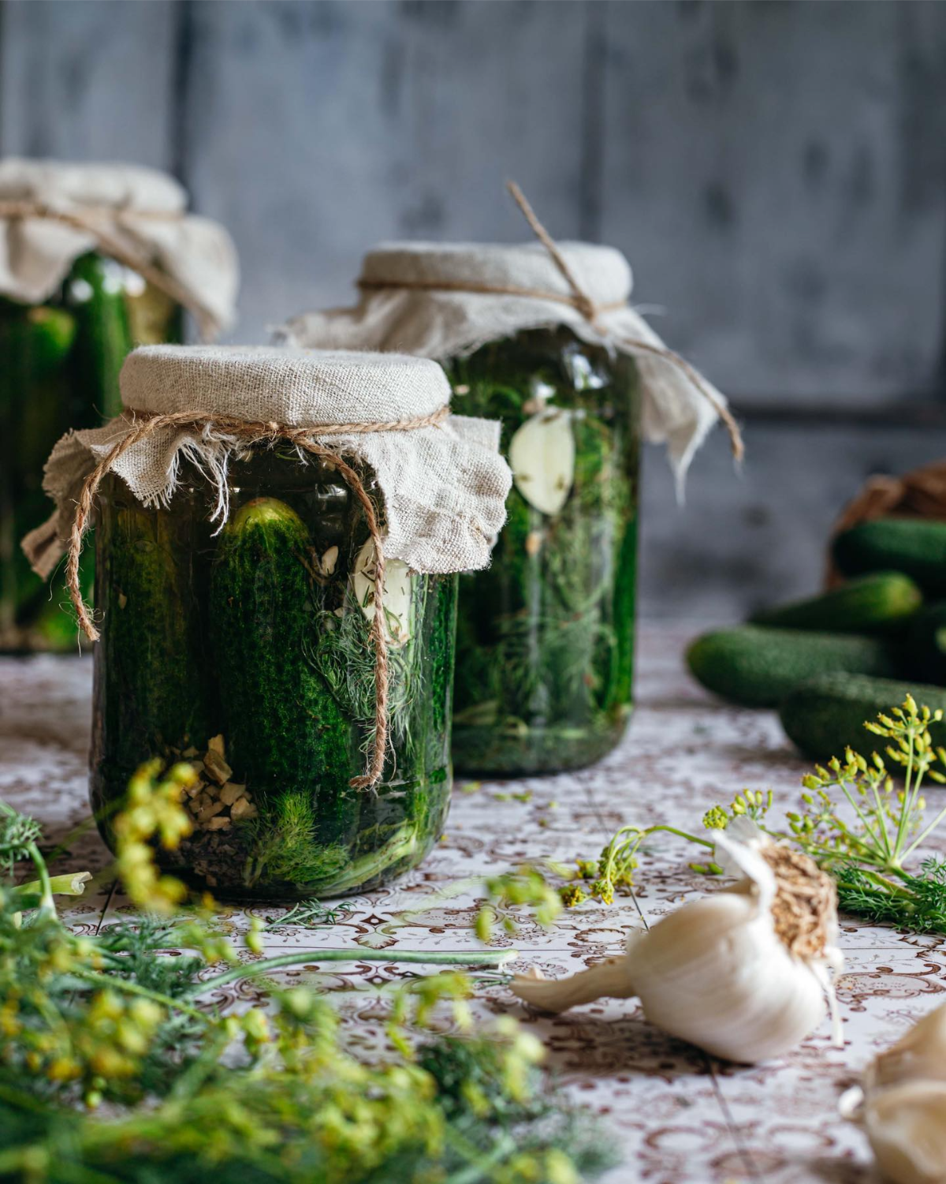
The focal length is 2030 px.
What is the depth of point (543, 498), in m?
0.687
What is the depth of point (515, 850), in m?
0.640
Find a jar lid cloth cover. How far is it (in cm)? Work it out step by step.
Location: (299, 399)
Endpoints: (61, 438), (502, 460)
Apparent span = sqrt((502 - 61)^2 + (460 - 438)^2) = 442 px
Real span: about 12.2 cm
Distance = focal length * real span / apparent span = 2030 * 12.2 / 442 = 56.0 cm
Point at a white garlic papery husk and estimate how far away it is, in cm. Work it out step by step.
Location: (727, 961)
Endpoints: (528, 1002), (836, 926)
Apparent span = sqrt((836 - 528)^2 + (1002 - 926)^2) = 317 px
Real span: about 7.6 cm
Distance = focal length * real span / apparent span = 2030 * 7.6 / 317 = 48.7 cm
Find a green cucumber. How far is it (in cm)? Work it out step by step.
Location: (277, 682)
Endpoints: (249, 505), (302, 867)
Apparent span = sqrt((302 - 249)^2 + (867 - 505)^2) = 366 px
Real span: about 10.1 cm
Distance = focal length * real span / apparent span = 2030 * 10.1 / 366 = 56.0 cm
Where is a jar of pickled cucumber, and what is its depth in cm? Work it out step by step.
Location: (287, 607)
Endpoints: (277, 897), (296, 352)
Apparent span = sqrt((296 - 277)^2 + (897 - 352)^2) = 545 px
Real span: about 15.1 cm
Distance = focal length * real span / apparent span = 2030 * 15.1 / 545 = 56.2 cm
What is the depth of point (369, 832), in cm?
57.9
